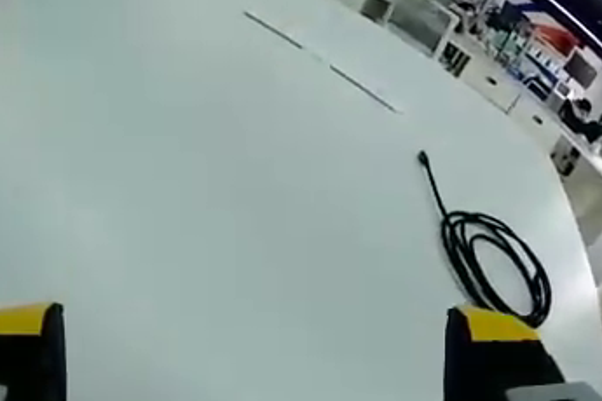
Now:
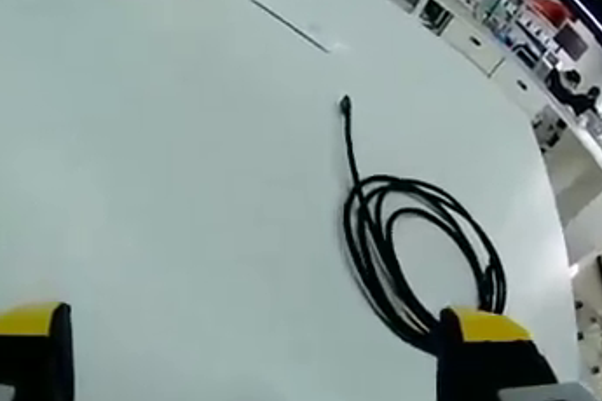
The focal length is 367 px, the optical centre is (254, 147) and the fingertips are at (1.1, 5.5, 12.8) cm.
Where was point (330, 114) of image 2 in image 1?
[412, 165]
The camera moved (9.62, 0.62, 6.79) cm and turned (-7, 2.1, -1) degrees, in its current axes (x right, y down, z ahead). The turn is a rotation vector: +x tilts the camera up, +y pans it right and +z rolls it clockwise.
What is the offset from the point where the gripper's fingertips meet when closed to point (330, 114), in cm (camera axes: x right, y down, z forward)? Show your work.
Match in image 1: (412, 165)
Lens distortion: too large to triangulate
Estimated depth ≈ 32.2 cm
Right of the camera ≈ 6.8 cm
Down from the camera ≈ -3.0 cm
From the fingertips = (right, down, depth) - fingertips = (6.8, -3.0, 32.2) - (1.1, 5.5, 12.8) = (5.7, -8.5, 19.4) cm
Is that point where the fingertips would close? no
